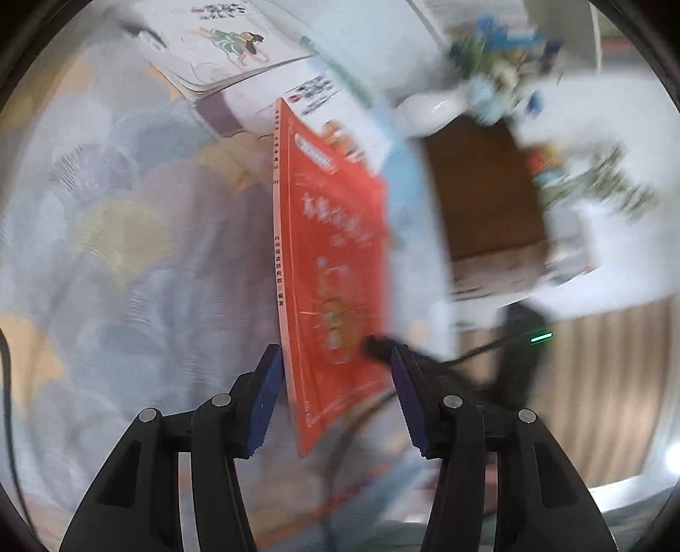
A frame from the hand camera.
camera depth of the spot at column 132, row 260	10cm
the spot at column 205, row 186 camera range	14cm
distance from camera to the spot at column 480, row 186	46cm
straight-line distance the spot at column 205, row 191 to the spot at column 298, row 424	14cm
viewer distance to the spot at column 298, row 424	11cm
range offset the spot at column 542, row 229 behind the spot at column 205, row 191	23cm
